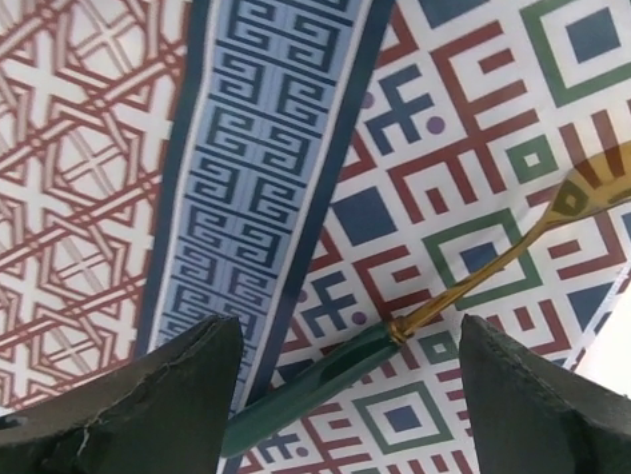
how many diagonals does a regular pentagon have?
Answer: five
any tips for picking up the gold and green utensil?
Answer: grip across the handle, don't bend the thin neck
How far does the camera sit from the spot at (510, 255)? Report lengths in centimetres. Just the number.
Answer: 13.5
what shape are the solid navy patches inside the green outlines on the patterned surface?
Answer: square
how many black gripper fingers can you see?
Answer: two
